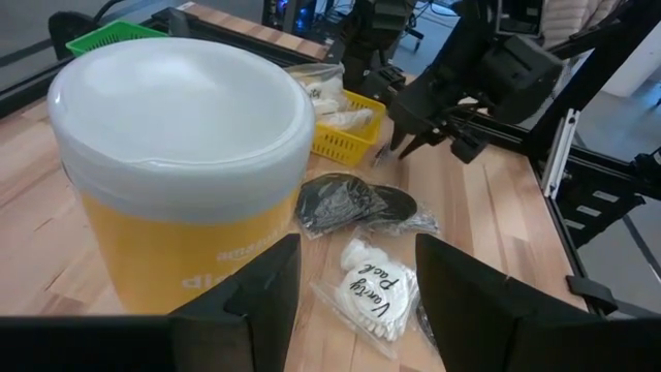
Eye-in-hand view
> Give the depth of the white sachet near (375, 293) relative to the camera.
31.2 centimeters.
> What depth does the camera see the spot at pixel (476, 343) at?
7.0 centimeters.
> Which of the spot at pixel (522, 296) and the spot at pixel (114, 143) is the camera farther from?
The spot at pixel (114, 143).
